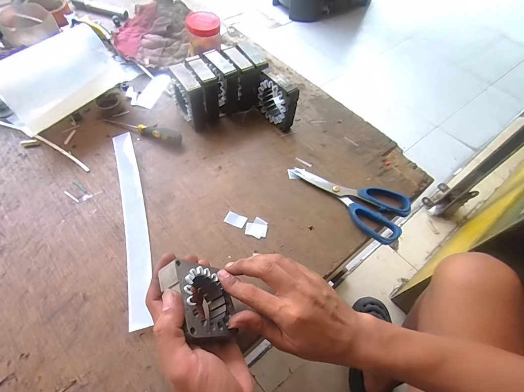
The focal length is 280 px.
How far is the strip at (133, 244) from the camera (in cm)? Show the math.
Opposite edges: (126, 132), (142, 329)
Physical size ≈ 26.6 cm
Apparent size = √((142 - 126)² + (329 - 132)²) = 198 px
Depth = focal length · physical size / apparent size = 280 · 26.6 / 198 = 37.6 cm
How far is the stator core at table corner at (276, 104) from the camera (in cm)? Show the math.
Opposite edges: (279, 73), (280, 130)
Physical size ≈ 9.4 cm
Apparent size = √((280 - 279)² + (130 - 73)²) = 57 px
Depth = focal length · physical size / apparent size = 280 · 9.4 / 57 = 46.2 cm
